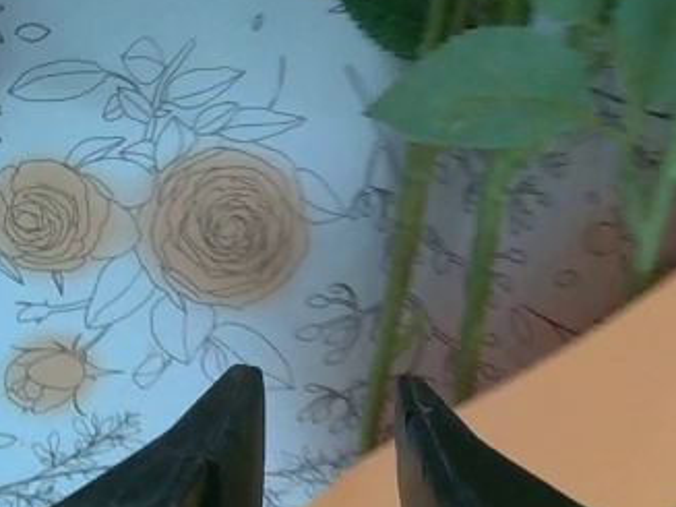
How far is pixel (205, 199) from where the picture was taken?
18.9 cm or so.

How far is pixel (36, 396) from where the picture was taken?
Close to 19.4 cm.

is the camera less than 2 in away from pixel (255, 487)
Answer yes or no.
no

